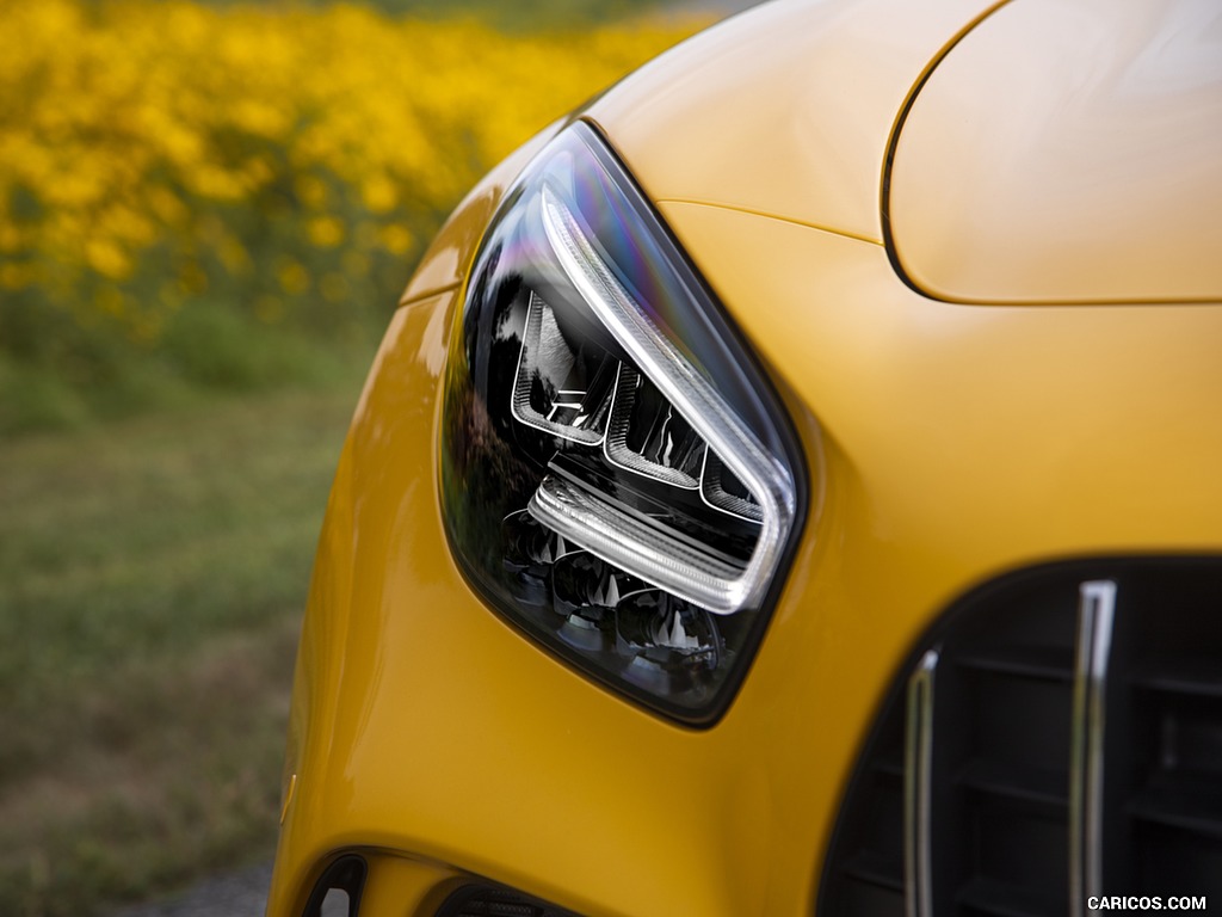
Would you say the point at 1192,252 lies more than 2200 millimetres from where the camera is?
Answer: No
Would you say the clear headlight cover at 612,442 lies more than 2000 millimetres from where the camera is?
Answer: No
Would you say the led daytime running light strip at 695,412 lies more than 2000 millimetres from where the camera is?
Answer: No
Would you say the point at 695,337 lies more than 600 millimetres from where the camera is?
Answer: Yes
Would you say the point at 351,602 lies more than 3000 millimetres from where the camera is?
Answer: No
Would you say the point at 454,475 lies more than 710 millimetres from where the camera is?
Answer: Yes
